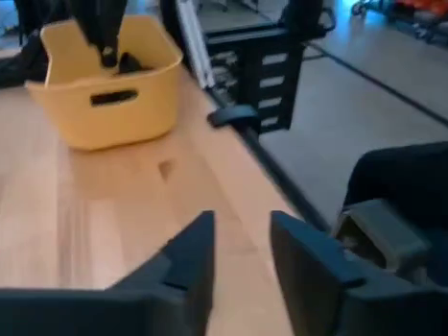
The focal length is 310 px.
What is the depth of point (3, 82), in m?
0.43
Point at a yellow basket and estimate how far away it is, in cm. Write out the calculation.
Position in the image: (106, 91)
Edges: (26, 88), (178, 78)
Apparent span = sqrt((178 - 26)**2 + (88 - 78)**2) = 152 px
Actual span ~ 13.3 cm
Distance = focal length * actual span / apparent span = 310 * 13.3 / 152 = 27.1 cm
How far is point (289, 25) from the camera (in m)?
0.55
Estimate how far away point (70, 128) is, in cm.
29.5
